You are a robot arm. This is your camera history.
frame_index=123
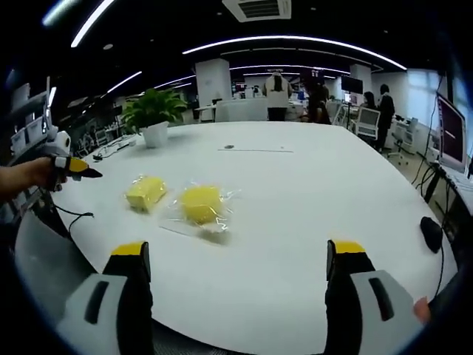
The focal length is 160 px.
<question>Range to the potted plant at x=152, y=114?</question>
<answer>I'd say 66.5 cm.</answer>
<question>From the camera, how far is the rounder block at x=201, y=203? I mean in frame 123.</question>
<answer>Estimated at 26.8 cm.</answer>
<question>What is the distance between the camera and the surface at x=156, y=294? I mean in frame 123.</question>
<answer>14.6 cm, roughly.</answer>
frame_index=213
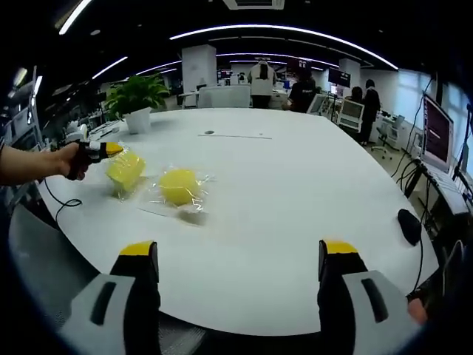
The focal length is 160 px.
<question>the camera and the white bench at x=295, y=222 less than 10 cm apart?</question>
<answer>no</answer>
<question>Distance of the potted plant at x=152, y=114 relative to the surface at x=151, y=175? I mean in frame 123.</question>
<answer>39.4 cm</answer>
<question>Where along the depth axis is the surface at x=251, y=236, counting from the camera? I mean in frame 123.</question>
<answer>Approximately 23.8 cm.</answer>
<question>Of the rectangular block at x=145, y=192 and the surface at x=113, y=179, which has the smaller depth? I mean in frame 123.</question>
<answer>It's the rectangular block at x=145, y=192.</answer>
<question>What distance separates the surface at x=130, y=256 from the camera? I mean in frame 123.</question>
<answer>The camera is 7.1 cm from the surface at x=130, y=256.</answer>
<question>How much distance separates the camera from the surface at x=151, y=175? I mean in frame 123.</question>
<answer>Maybe 46.4 cm.</answer>
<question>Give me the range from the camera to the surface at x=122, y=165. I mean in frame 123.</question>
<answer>About 60.0 cm from the camera.</answer>
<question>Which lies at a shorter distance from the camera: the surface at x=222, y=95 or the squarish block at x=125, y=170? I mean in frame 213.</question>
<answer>The squarish block at x=125, y=170 is in front.</answer>
